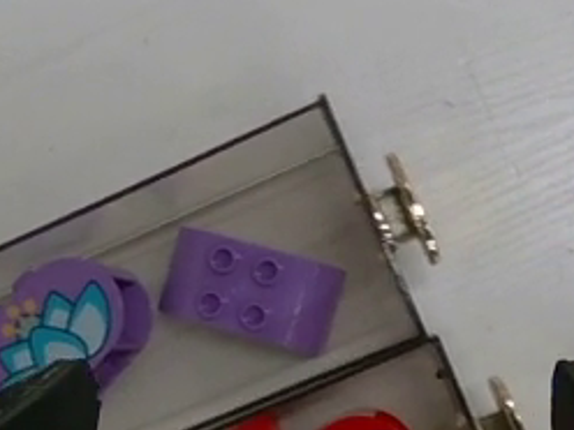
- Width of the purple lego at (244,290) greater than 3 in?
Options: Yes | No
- No
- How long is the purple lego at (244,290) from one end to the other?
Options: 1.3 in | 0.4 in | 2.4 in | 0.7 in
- 2.4 in
